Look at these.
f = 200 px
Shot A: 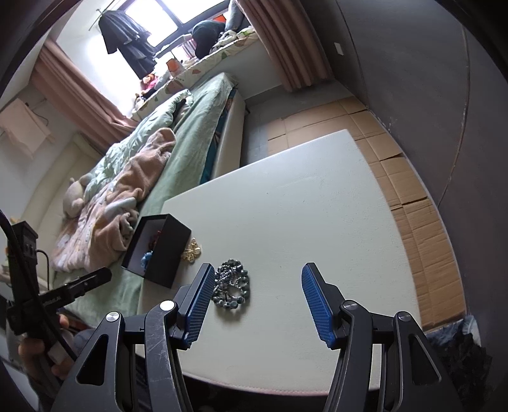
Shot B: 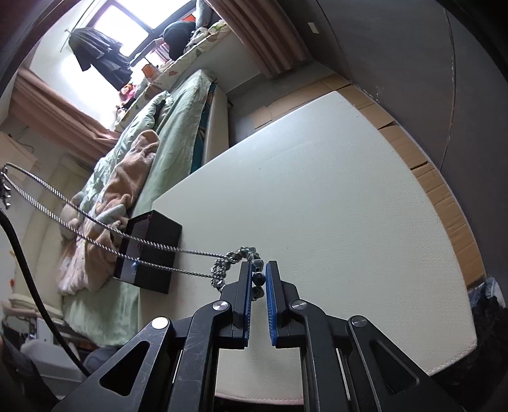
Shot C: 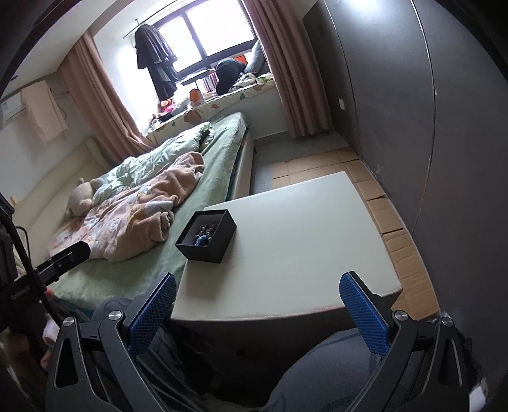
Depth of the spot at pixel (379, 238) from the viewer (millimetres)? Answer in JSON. {"result_mm": 311}
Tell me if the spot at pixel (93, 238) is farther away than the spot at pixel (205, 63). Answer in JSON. {"result": false}
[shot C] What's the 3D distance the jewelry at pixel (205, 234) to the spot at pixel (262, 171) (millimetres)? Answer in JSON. {"result_mm": 1177}
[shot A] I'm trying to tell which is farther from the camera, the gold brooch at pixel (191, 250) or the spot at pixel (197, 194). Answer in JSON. {"result": "spot at pixel (197, 194)"}
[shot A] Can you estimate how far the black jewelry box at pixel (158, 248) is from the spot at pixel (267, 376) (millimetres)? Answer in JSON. {"result_mm": 238}
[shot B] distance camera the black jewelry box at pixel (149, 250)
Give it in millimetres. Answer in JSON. {"result_mm": 241}
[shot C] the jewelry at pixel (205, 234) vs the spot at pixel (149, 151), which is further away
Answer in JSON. {"result": "spot at pixel (149, 151)"}
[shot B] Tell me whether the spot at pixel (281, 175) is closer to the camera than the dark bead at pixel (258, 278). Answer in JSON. {"result": false}
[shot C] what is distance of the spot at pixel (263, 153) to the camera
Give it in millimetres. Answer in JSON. {"result_mm": 1803}
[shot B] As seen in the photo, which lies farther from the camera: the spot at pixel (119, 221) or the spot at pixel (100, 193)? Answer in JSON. {"result": "spot at pixel (100, 193)"}
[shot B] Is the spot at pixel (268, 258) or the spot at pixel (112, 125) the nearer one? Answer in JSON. {"result": "spot at pixel (268, 258)"}
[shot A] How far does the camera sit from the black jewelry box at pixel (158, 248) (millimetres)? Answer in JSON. {"result_mm": 279}
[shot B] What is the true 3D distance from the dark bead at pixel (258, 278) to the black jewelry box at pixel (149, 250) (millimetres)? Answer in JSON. {"result_mm": 192}
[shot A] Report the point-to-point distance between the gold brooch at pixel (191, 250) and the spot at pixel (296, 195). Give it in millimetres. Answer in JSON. {"result_mm": 189}
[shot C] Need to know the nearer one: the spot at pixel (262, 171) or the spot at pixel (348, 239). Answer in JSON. {"result": "spot at pixel (348, 239)"}
